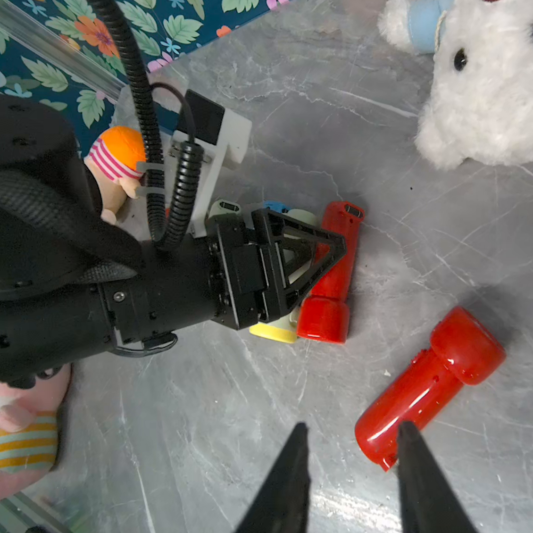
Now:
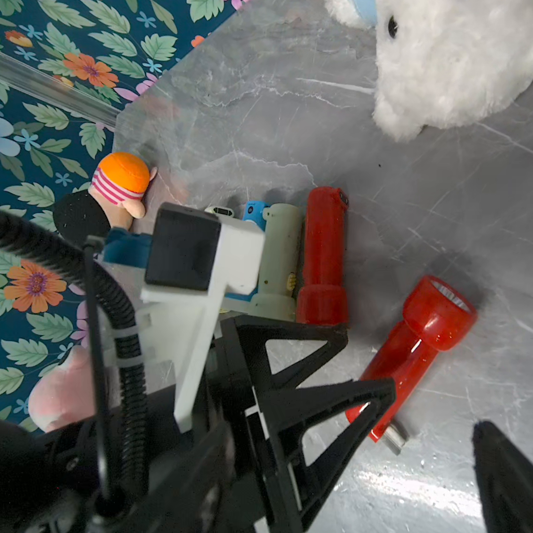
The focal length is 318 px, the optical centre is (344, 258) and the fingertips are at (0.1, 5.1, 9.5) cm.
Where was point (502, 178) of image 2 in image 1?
out of view
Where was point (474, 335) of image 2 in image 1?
[498, 372]
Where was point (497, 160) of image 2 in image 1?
out of view
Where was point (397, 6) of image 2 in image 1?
[473, 42]
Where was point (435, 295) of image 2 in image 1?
[468, 327]
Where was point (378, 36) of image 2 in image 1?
[440, 65]
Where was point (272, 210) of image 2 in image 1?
[289, 214]
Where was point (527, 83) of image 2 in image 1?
out of view
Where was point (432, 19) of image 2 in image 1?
[505, 60]
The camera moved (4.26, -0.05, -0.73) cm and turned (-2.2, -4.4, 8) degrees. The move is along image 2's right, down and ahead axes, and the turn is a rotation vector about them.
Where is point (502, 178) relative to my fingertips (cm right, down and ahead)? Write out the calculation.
Same point in image 1: out of view, so can't triangulate
Depth by eye: about 23.5 cm
Right of the camera: about 11.6 cm
Down from the camera: about -5.5 cm
From the fingertips = (right, down, depth) - fingertips = (11.6, -5.5, 23.5) - (0.1, 5.1, 9.5) = (11.5, -10.6, 14.0) cm
Would closing now pinch that exact spot? no
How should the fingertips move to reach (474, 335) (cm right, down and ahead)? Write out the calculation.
Same point in image 1: (498, 372)
Lens distortion: small
With the camera's turn undone = (498, 372) rotated by (2.2, 4.4, -8) degrees = (541, 338)
Parallax in x = 541 - 474 = 67 px
Pixels from centre = 541 - 344 = 197 px
Depth = (focal length * move right - pixels from centre * move ahead) / parallax = (318 * 4.26 - 197 * (-0.73)) / 67 = (1354.68 - (-143.81)) / 67 = 1498.49 / 67 = 22.4 cm
Right of the camera: about 9.1 cm
Down from the camera: about 5.0 cm
From the fingertips = (right, down, depth) - fingertips = (9.1, 5.0, 22.4) - (0.1, 5.1, 9.5) = (9.0, -0.1, 12.9) cm
Would closing now pinch that exact spot? no
